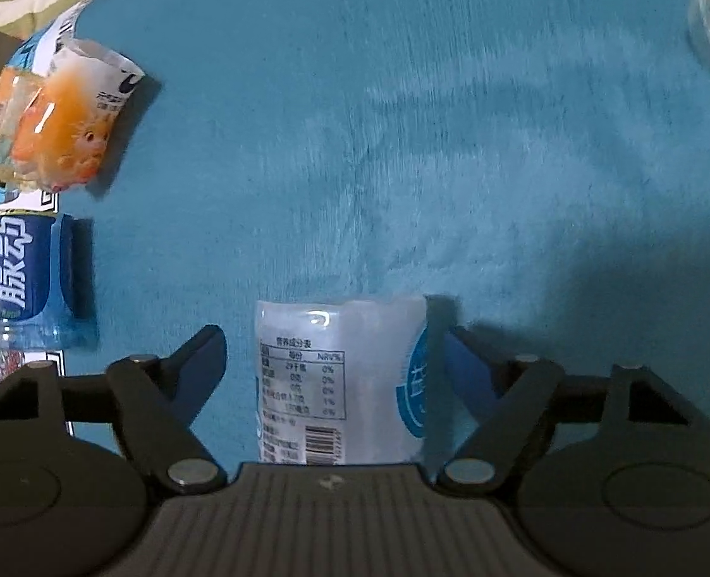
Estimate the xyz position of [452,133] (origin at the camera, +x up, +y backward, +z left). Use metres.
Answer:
(0.060, -0.176, -0.039)

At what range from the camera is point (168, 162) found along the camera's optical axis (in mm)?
233

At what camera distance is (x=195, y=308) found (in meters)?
0.229

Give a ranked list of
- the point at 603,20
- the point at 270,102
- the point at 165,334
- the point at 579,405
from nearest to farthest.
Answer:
the point at 579,405, the point at 603,20, the point at 270,102, the point at 165,334

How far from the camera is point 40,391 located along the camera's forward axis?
0.240ft

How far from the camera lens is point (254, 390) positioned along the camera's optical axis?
21.8 cm

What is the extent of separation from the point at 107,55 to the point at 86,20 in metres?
0.104

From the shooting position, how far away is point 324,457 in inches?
5.43

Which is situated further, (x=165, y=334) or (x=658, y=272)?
(x=165, y=334)

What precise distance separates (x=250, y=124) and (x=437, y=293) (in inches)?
4.66

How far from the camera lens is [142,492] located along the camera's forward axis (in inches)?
2.10

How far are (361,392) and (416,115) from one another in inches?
4.42

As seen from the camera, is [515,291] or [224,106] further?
[224,106]

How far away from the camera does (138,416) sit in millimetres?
73

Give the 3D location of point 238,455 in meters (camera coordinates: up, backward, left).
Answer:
(-0.086, -0.224, 0.058)

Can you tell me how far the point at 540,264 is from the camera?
167mm

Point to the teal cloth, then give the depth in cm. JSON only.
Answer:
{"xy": [385, 86], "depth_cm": 18.5}

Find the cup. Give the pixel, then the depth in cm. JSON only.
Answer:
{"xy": [341, 381], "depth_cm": 13.6}

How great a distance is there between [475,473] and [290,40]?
20.6 centimetres
